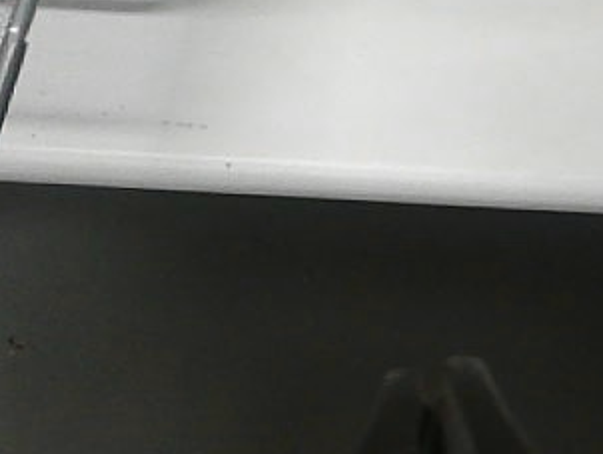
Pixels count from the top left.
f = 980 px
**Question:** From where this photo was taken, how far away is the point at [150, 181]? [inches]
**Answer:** Maybe 17.7 in.

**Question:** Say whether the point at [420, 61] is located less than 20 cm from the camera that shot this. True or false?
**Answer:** False

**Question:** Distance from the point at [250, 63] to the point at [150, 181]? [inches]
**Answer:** Around 2.8 in.

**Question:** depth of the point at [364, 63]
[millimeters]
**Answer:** It's roughly 456 mm from the lens.

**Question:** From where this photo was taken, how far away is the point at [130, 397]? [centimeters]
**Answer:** 117.4 cm from the camera.

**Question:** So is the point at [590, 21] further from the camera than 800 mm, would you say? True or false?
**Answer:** False

